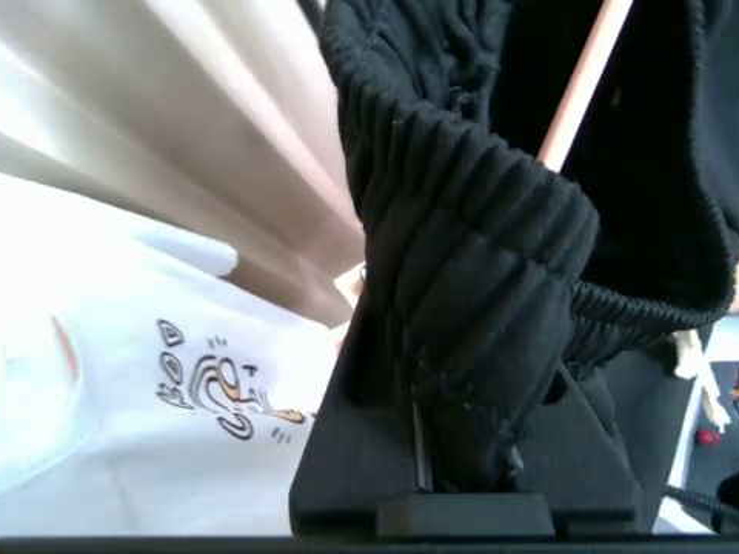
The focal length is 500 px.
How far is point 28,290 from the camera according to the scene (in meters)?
0.391

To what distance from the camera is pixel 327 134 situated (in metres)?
1.035

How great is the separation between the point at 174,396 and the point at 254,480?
11.2 cm

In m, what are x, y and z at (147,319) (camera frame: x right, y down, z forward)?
(-0.217, 0.041, 0.503)

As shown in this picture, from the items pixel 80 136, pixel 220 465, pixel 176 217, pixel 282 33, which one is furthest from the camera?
pixel 282 33

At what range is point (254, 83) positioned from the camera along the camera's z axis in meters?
0.841

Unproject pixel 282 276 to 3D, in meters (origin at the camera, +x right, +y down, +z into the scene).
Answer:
(-0.155, -0.002, 0.915)

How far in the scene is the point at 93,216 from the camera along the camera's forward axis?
52.0cm

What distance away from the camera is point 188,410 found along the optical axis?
0.458 meters

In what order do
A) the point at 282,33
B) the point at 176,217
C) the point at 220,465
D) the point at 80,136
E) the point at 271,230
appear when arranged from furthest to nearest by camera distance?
1. the point at 271,230
2. the point at 282,33
3. the point at 176,217
4. the point at 80,136
5. the point at 220,465

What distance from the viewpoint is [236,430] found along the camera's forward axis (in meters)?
0.454

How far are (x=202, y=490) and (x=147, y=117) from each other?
469mm

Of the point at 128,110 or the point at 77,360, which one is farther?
the point at 128,110

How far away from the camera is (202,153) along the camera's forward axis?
0.739 meters

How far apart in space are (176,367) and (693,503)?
806 mm

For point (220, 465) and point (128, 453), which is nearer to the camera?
point (128, 453)

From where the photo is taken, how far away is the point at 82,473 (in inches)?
12.02

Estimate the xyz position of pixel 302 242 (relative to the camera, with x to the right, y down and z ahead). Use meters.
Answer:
(-0.142, -0.075, 1.092)

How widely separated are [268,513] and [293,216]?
643mm

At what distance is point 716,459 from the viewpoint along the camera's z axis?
2.563 ft

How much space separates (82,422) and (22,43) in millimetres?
390

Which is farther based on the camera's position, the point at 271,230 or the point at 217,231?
the point at 271,230

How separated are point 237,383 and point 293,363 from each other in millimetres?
178
